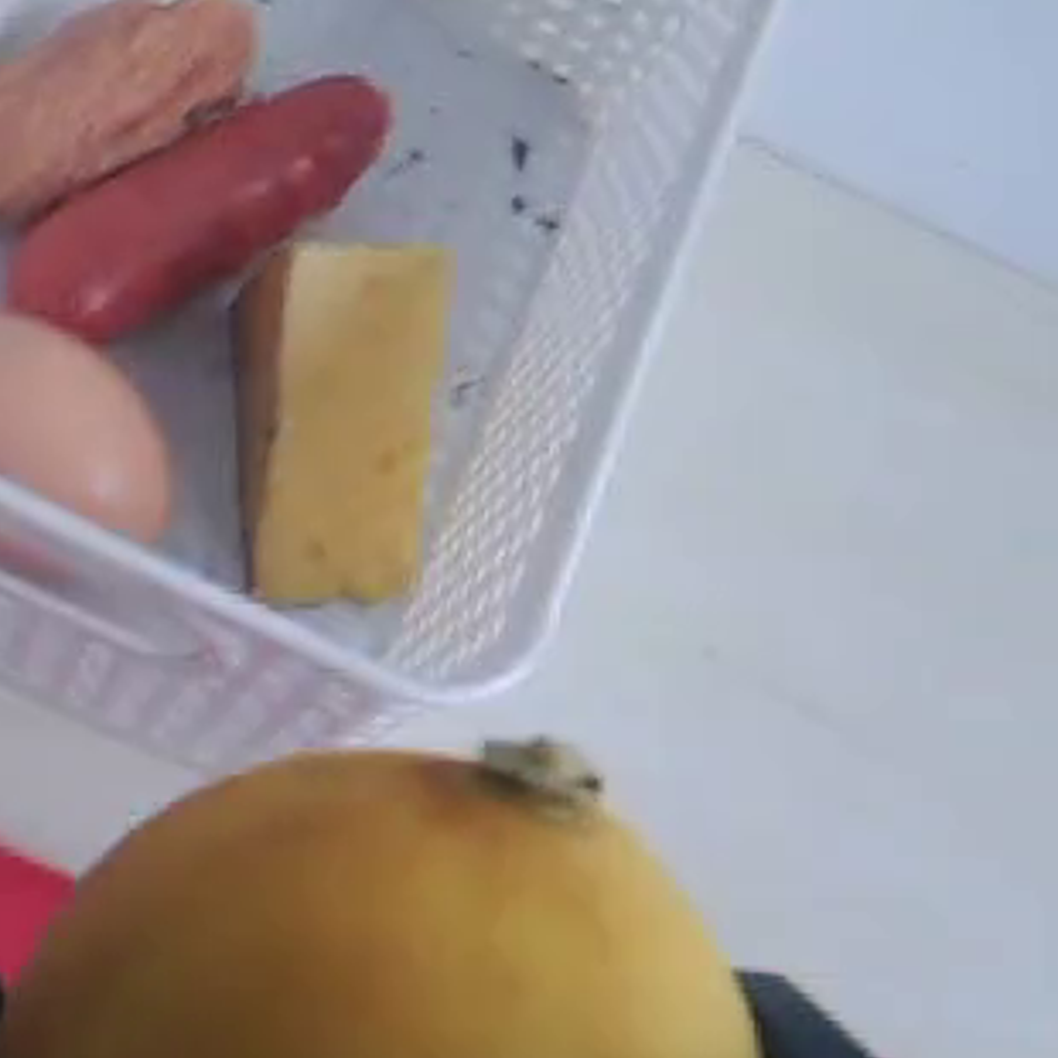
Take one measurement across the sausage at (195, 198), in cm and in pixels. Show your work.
Actual size: about 2.8 cm
Opposite edges: (167, 147), (236, 273)
Apparent size = sqrt((236 - 167)^2 + (273 - 147)^2) = 144 px
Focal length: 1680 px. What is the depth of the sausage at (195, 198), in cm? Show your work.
Distance = focal length * actual size / apparent size = 1680 * 2.8 / 144 = 32.7 cm
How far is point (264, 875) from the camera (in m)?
0.10
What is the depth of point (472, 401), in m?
0.36
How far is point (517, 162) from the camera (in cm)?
39.4
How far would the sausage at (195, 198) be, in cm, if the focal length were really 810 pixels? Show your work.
Distance = focal length * actual size / apparent size = 810 * 2.8 / 144 = 15.8 cm
